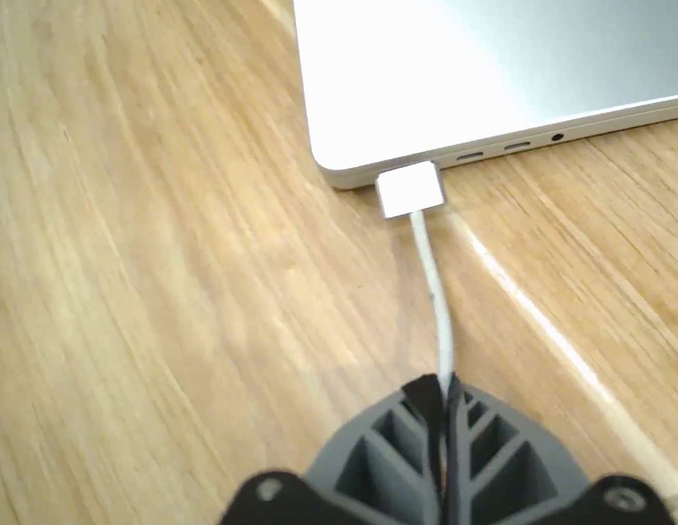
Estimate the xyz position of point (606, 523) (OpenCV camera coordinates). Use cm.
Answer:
(3.6, 3.7, 6.2)

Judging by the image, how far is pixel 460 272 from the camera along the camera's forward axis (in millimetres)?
144

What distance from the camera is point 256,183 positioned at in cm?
17.2

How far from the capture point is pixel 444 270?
0.476 feet

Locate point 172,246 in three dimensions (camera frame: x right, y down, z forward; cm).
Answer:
(-5.5, -0.5, 17.1)

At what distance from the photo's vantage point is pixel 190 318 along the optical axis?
0.16 meters

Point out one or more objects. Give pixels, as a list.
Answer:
- white charging cable (436,300)

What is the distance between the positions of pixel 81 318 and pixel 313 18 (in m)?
0.13

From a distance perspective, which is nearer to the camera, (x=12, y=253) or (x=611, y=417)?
(x=611, y=417)

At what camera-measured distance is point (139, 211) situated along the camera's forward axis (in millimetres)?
179

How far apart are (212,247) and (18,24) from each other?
0.597 feet

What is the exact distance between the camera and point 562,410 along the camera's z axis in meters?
0.12

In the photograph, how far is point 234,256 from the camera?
16.4cm

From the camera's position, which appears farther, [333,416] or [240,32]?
[240,32]

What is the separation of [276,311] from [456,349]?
0.06 metres

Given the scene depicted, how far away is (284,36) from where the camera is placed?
193 millimetres

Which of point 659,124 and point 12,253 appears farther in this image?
point 12,253

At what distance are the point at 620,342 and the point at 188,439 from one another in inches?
4.96
